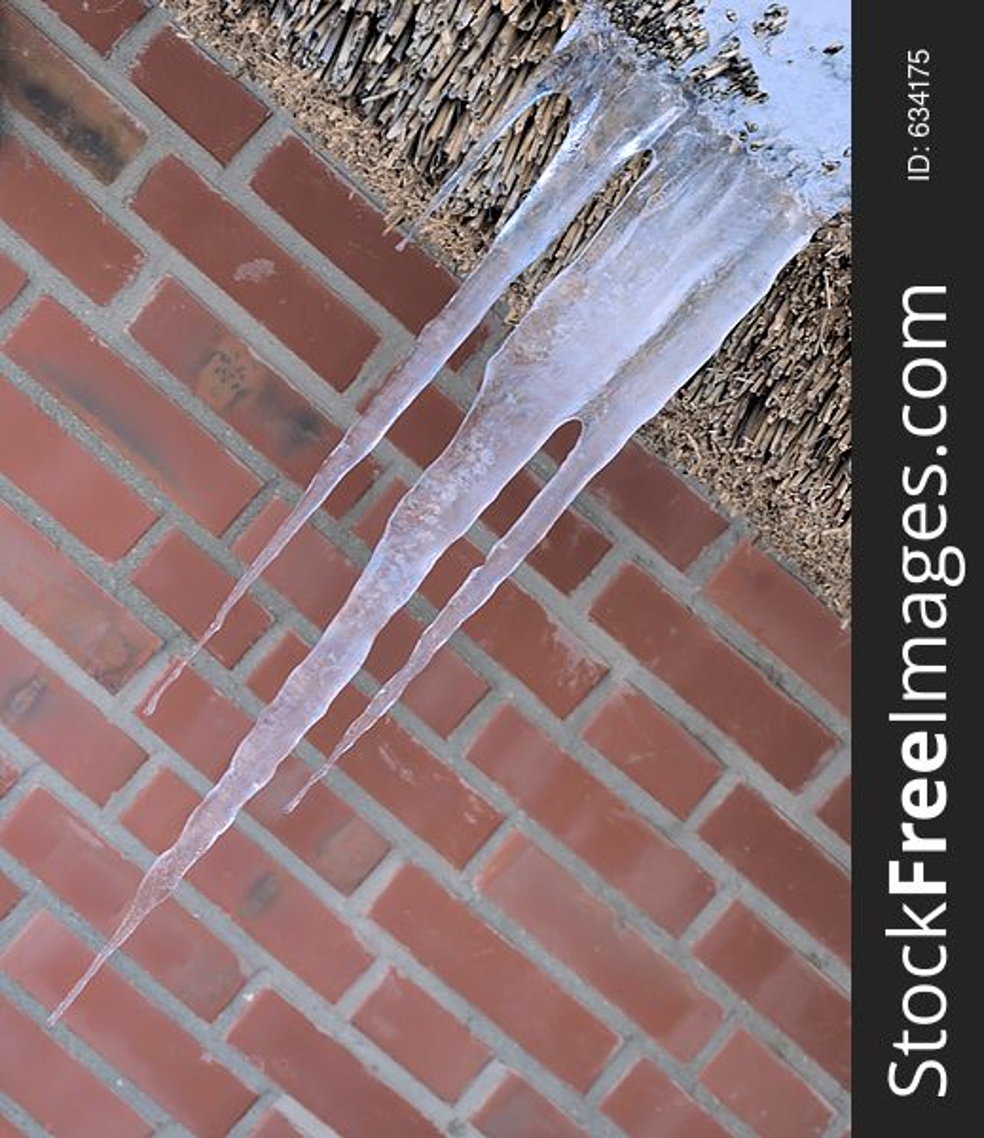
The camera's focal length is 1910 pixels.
1. Tell me how long the red brick at (393, 769) is, end to end. Use meters. Digits only.
0.22
